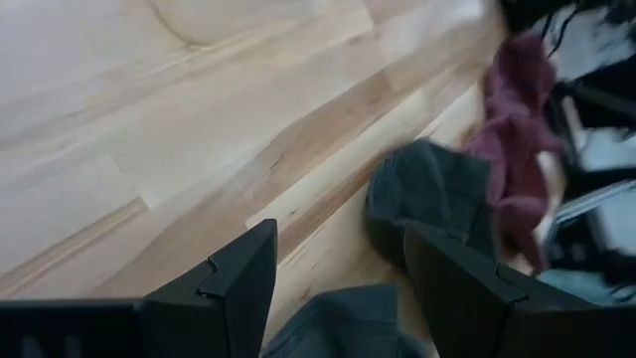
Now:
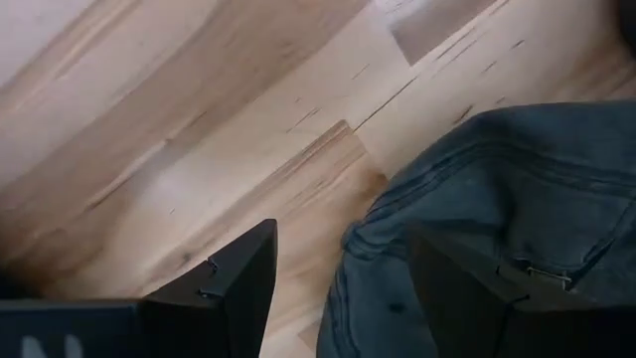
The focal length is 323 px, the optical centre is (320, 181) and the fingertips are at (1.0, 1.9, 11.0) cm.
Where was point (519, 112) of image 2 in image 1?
[338, 294]
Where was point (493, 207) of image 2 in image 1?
[332, 354]
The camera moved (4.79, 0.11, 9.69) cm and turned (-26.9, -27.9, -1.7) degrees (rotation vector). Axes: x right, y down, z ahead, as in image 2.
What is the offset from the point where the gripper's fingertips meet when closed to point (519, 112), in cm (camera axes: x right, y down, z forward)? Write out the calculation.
Same point in image 1: (338, 294)
Lens distortion: small
Corrected for the turn = (338, 294) rotated by (26.9, 27.9, 1.7) degrees = (510, 143)
Disparity in y = 143 - 112 = 31 px
Pixels from centre = 143 - 181 = -38 px
Depth = (focal length × move down - pixels from centre × move ahead) / disparity = (323 × 0.11 - (-38) × 9.69) / 31 = (35.53 - (-368.22)) / 31 = 403.75 / 31 = 13.0 cm
Right of the camera = (x - centre x) × depth / focal length = (519 - 320) × 13.0 / 323 = 8.0 cm
Down from the camera = (y - centre y) × depth / focal length = (112 - 181) × 13.0 / 323 = -2.8 cm
From the fingertips = (right, down, depth) - fingertips = (8.0, -2.8, 13.0) - (1.0, 1.9, 11.0) = (7.0, -4.7, 2.0) cm
Would the fingertips close on that exact spot? no
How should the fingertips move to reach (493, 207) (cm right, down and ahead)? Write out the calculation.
Same point in image 1: (332, 354)
Lens distortion: small, but the shift is too small to rely on once the turn is undone
Depth by eye ≈ 16.0 cm
Right of the camera = (x - centre x) × depth / focal length = (493 - 320) × 16.0 / 323 = 8.6 cm
Down from the camera = (y - centre y) × depth / focal length = (207 - 181) × 16.0 / 323 = 1.3 cm
From the fingertips = (right, down, depth) - fingertips = (8.6, 1.3, 16.0) - (1.0, 1.9, 11.0) = (7.6, -0.6, 5.0) cm
Would the fingertips close on that exact spot? no
